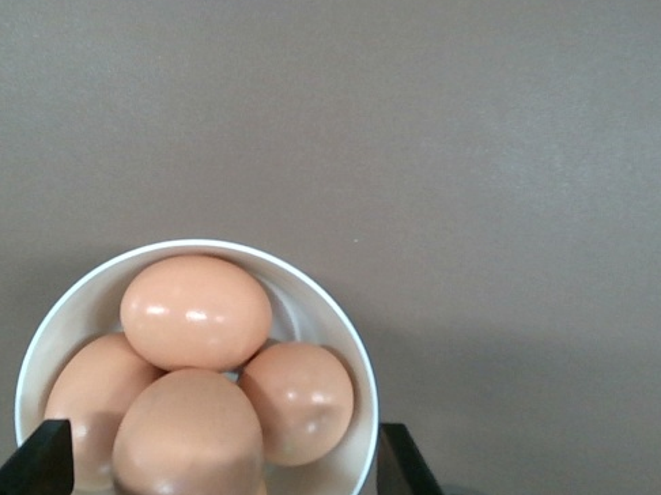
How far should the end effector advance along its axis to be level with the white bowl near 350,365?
1.9 cm forward.

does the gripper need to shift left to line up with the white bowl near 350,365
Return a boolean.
false

